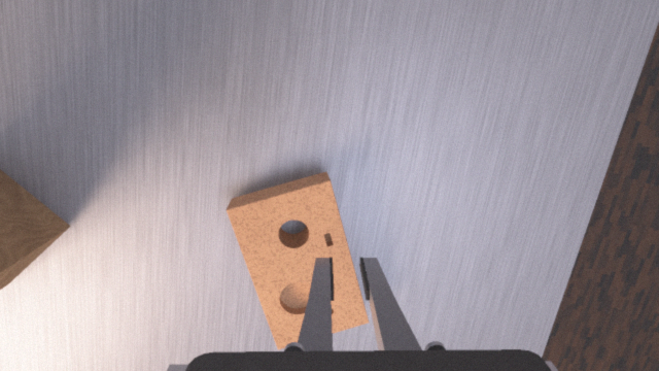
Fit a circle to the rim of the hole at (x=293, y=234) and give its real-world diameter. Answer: 21 mm
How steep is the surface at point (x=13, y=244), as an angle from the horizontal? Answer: 90°
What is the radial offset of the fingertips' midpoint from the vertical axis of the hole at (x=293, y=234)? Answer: 32 mm
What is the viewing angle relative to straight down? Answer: 17°
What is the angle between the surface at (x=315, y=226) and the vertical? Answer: 90°
